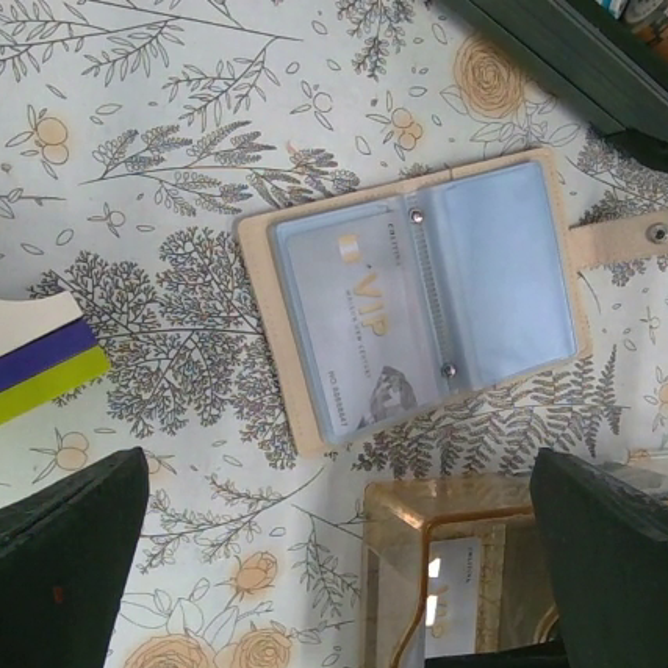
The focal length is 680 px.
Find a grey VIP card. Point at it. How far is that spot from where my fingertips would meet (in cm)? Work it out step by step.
Where the fingertips would meet: at (343, 467), depth ~ 14.9 cm
Grey VIP card: at (348, 257), depth ~ 28.0 cm
Forward = object depth - fingertip depth = 28.0 - 14.9 = 13.1 cm
Right of the fingertips ~ 0.0 cm
Down from the fingertips ~ -7.1 cm
Straight-line distance = sqrt(forward**2 + right**2 + down**2) = sqrt(13.1**2 + 0.0**2 + (-7.1)**2) = 14.9 cm
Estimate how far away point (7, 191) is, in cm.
23.8
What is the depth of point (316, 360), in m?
0.281
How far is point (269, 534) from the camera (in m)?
0.294
